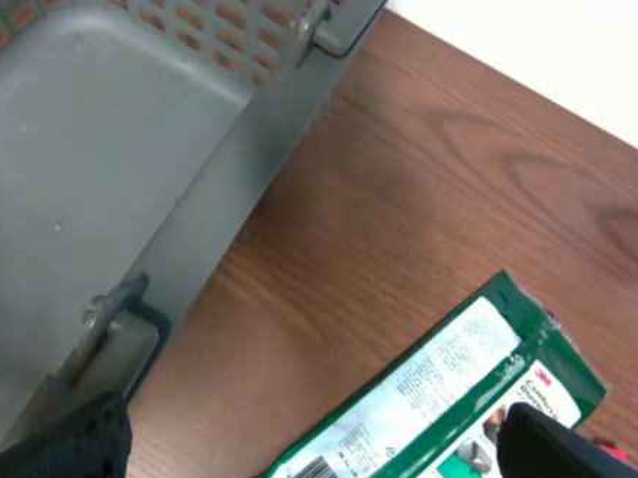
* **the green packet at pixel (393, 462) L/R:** Right
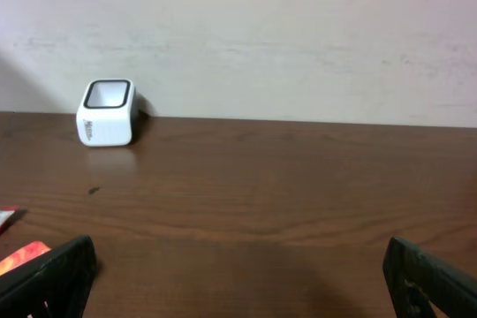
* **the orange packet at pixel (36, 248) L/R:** Left
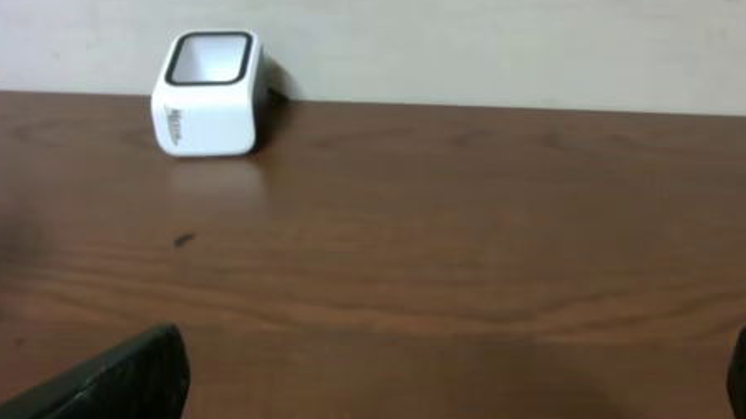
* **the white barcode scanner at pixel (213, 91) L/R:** Left
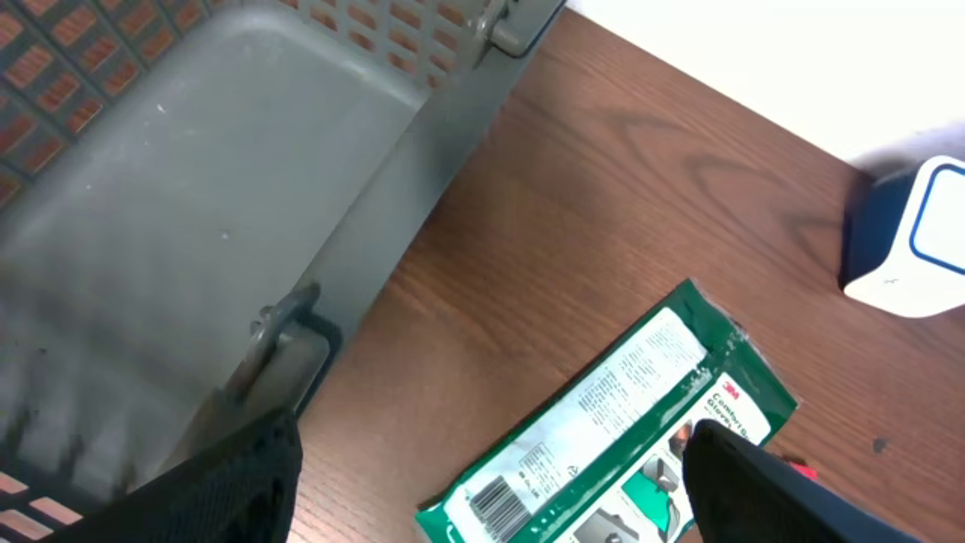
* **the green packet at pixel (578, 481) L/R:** Right
